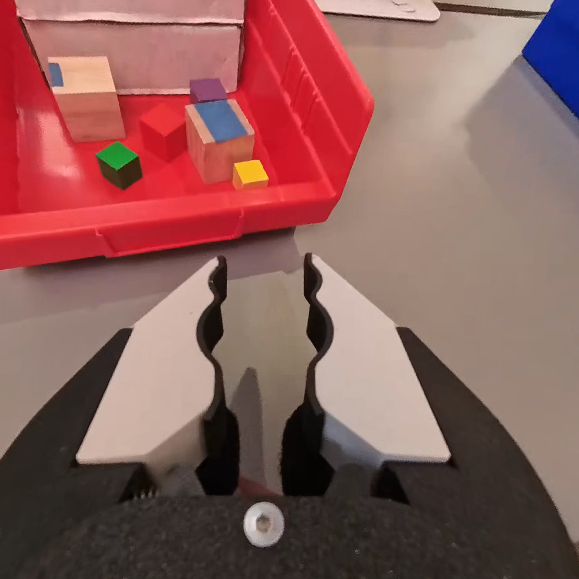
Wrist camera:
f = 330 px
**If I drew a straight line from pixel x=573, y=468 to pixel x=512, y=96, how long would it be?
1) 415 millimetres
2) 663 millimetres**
1

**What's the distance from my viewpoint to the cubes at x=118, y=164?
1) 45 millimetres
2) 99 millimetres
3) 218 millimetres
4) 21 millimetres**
3

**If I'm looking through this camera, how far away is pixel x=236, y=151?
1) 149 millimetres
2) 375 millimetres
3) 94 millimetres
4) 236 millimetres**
4

